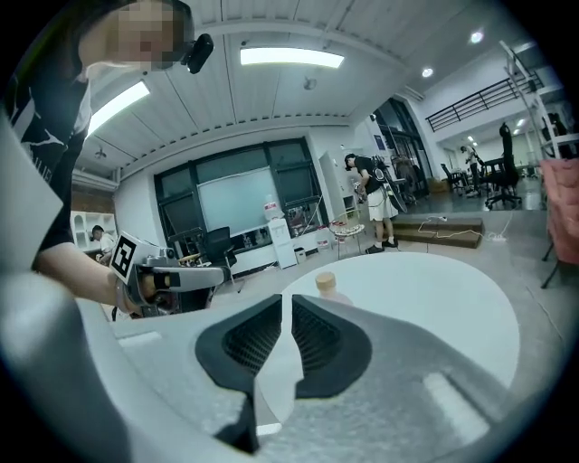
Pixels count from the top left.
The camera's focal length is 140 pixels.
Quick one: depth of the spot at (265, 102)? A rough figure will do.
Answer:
1.89 metres.
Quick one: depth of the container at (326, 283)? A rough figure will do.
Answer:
0.18 metres.
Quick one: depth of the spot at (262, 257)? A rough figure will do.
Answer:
2.59 metres.
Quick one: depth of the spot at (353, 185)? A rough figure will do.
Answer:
2.38 metres.
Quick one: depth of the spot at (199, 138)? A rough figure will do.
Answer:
2.15 metres.
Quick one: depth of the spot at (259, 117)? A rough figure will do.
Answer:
2.25 metres.
